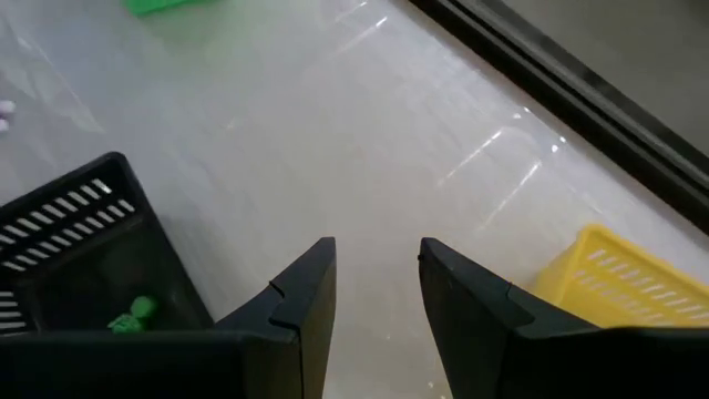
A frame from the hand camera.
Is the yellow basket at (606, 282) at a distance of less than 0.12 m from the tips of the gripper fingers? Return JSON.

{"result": false}

